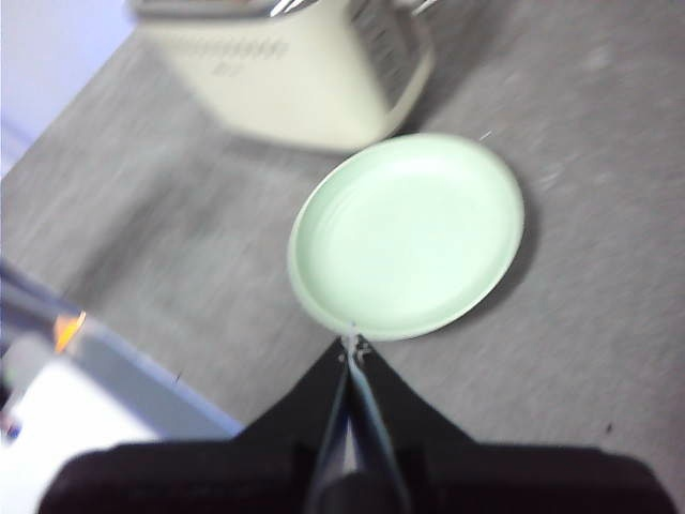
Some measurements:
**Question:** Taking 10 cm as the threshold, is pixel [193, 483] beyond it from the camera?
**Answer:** No

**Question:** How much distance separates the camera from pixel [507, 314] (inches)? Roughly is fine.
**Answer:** About 14 in.

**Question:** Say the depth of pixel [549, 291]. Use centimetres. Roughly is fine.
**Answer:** It's roughly 35 cm from the lens.

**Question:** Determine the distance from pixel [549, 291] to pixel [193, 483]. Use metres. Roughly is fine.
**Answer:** My estimate is 0.34 m.

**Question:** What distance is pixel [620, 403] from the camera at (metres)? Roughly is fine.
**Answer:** Estimated at 0.30 m.

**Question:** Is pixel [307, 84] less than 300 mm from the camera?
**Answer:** No

